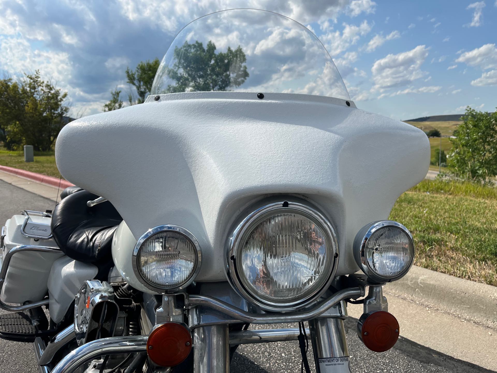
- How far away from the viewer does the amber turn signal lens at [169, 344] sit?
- 113 cm
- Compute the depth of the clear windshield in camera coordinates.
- 150 cm
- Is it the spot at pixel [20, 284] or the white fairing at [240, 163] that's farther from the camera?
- the spot at pixel [20, 284]
